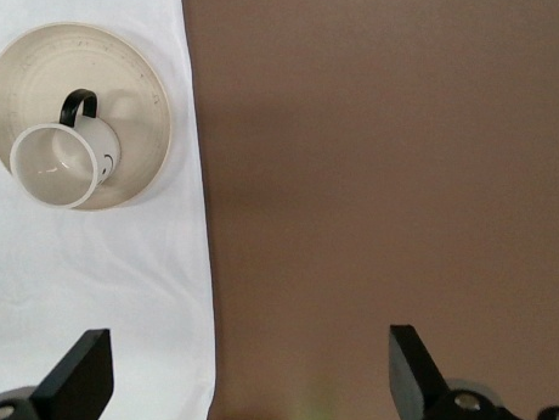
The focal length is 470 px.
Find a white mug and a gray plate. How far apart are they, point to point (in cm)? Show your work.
White mug: pixel (57, 166), depth ~ 59.4 cm
Gray plate: pixel (46, 68), depth ~ 56.7 cm
Offset in the image plane ~ 11.8 cm
Depth offset = 59.4 - 56.7 = 2.7 cm
Distance = sqrt(offset in the image plane**2 + depth offset**2) = sqrt(11.8**2 + 2.7**2) = 12.1 cm
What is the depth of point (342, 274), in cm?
62.6
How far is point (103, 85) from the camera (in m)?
0.57
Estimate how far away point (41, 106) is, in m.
0.58
